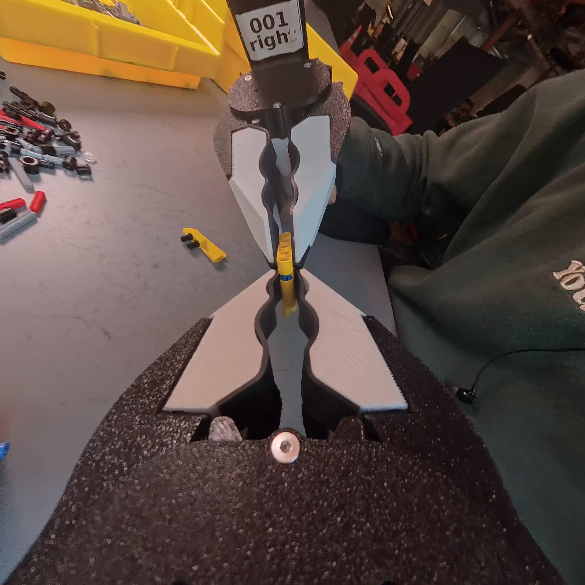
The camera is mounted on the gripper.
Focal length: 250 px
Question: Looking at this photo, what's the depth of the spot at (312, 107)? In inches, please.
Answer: 6.4 inches

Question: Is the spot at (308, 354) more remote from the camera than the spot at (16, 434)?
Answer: No

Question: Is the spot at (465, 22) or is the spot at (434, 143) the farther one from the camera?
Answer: The spot at (465, 22)

